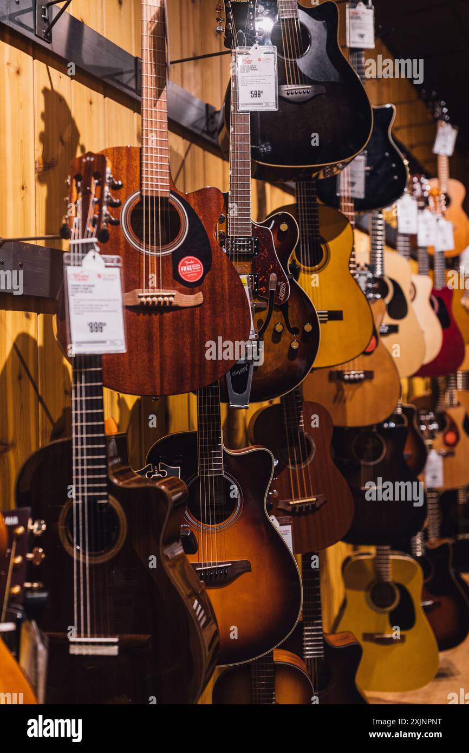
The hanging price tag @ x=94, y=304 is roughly 0.11 m across.
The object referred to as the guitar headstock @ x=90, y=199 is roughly 0.16 m long.
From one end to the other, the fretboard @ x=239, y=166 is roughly 0.46 m.
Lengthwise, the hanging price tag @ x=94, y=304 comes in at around 0.20 m.
